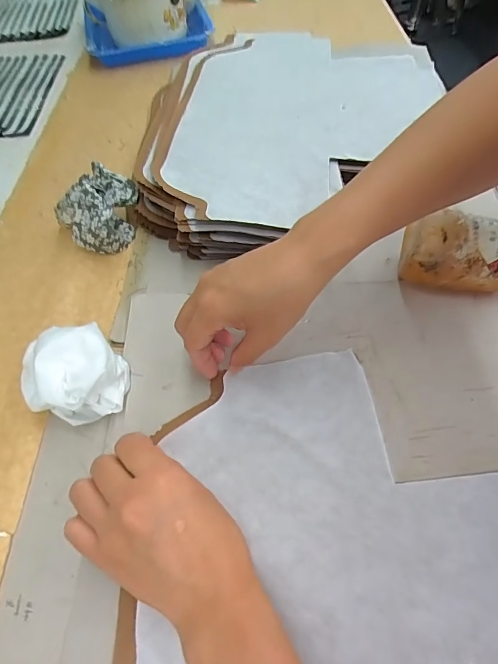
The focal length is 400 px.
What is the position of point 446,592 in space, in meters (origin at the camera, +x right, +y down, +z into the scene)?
(0.120, 0.158, 0.244)

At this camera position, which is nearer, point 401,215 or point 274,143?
point 401,215

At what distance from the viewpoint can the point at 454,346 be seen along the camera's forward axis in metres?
0.34

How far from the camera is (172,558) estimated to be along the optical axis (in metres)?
0.22

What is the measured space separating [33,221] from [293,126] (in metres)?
0.32

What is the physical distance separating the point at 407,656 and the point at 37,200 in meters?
0.56

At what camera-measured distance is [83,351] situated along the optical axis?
1.055 ft

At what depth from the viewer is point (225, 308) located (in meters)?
0.28

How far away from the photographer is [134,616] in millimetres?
251

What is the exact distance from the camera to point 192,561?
0.22 metres

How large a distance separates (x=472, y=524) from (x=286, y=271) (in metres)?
0.20

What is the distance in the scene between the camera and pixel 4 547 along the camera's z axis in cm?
27.8

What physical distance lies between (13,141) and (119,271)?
0.32 metres

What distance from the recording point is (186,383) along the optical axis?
343 mm

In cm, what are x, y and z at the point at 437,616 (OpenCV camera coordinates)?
(11.2, 16.9, 23.9)

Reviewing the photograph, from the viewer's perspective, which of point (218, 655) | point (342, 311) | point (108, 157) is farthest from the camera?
point (108, 157)

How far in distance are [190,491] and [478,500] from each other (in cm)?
19.2

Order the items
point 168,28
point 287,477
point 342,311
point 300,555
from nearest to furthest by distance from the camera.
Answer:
1. point 300,555
2. point 287,477
3. point 342,311
4. point 168,28

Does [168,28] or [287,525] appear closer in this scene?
[287,525]

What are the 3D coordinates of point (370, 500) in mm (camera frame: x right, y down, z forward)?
(84, 117, 277)

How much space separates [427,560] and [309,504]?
3.11 inches

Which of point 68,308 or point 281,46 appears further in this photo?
point 281,46

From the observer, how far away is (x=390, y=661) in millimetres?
230
